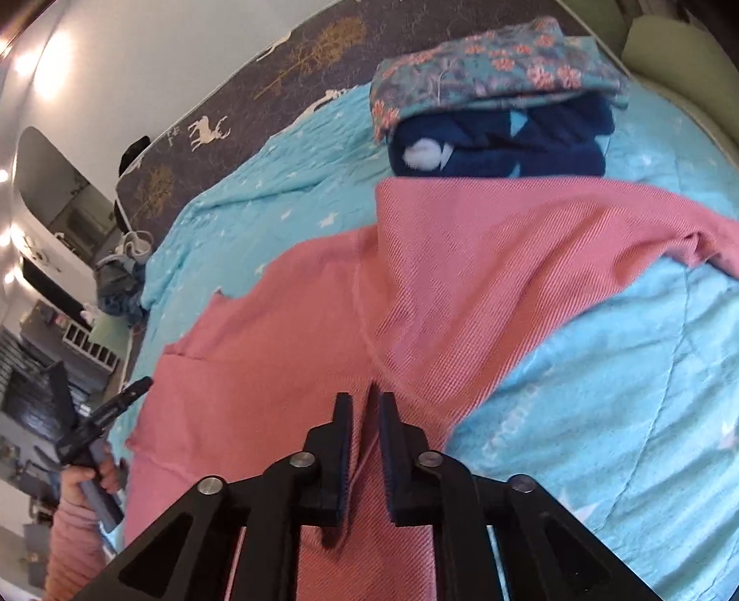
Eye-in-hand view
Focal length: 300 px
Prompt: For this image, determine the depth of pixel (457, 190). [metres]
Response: 0.183 m

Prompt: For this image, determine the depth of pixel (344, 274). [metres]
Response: 0.226 m

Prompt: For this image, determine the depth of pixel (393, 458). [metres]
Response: 0.079 m

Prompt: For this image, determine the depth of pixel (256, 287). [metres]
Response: 0.291 m

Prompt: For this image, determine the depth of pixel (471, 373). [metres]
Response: 0.132 m

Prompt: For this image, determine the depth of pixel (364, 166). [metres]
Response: 0.366 m

